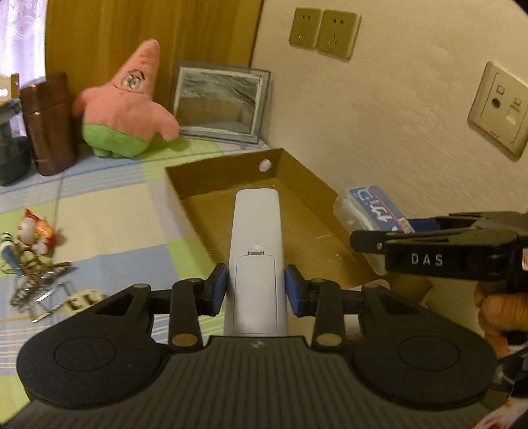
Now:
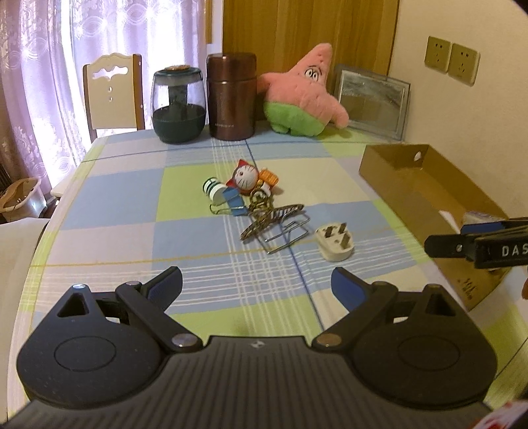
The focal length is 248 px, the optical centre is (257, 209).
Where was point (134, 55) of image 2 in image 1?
[13, 76]
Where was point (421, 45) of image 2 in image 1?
[287, 20]
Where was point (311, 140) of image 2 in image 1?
[131, 162]
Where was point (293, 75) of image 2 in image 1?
[108, 87]
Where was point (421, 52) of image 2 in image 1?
[287, 29]
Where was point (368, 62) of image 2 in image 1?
[221, 49]
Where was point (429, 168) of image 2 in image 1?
[285, 178]
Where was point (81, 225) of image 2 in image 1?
out of view
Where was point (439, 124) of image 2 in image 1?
[305, 118]
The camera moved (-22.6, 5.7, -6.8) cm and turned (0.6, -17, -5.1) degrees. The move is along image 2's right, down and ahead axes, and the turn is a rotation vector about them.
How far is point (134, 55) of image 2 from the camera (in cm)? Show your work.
In image 1: (13, 76)
Lens distortion: too large to triangulate
Depth by eye ≈ 84.3 cm
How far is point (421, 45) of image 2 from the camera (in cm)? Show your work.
In image 1: (287, 20)
Lens distortion: too large to triangulate
Depth by eye ≈ 44.4 cm
